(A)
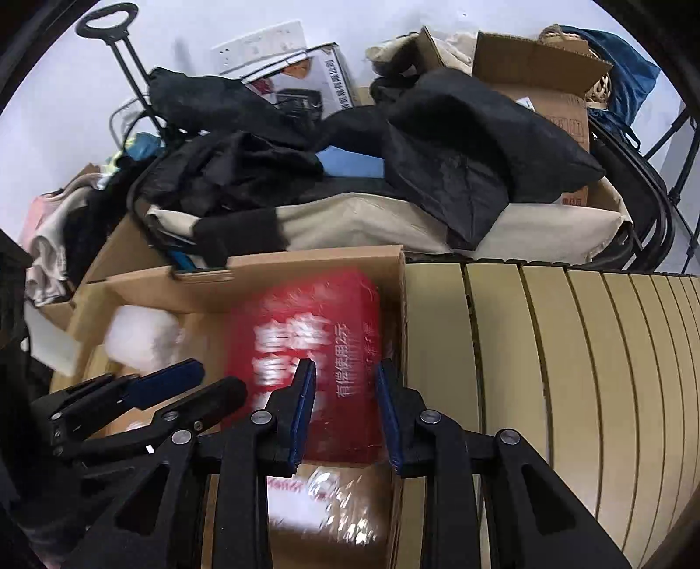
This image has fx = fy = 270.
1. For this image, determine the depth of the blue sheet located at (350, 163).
16.6 inches.
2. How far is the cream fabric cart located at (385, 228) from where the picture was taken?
10.3 inches.
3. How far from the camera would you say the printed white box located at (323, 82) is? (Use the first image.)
17.5 inches.
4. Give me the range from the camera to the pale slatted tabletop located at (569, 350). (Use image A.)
6.5 inches.
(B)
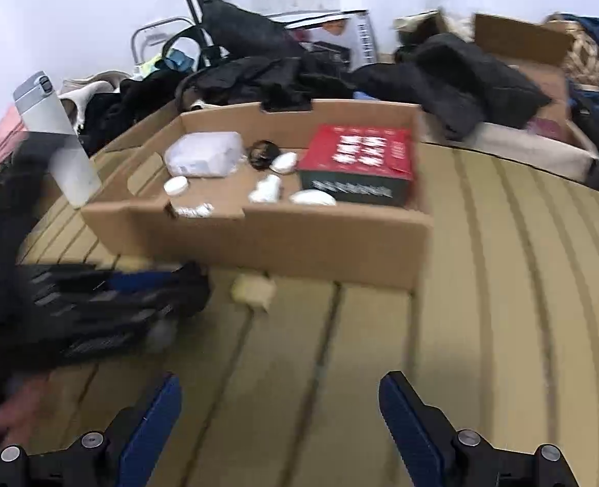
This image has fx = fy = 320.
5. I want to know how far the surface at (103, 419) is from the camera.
6.9 inches.
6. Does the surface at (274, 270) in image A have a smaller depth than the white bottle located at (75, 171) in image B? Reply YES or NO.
YES.
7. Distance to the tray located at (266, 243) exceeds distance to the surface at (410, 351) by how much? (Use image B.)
1.4 inches.
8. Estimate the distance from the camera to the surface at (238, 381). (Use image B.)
7.5 inches.
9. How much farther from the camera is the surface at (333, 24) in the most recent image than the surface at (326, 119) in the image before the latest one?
10.1 inches.
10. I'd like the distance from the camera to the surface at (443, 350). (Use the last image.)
7.5 inches.
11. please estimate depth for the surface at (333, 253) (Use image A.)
6.5 inches.
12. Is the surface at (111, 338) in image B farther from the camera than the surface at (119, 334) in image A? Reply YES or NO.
NO.
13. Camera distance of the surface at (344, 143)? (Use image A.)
16.7 inches.
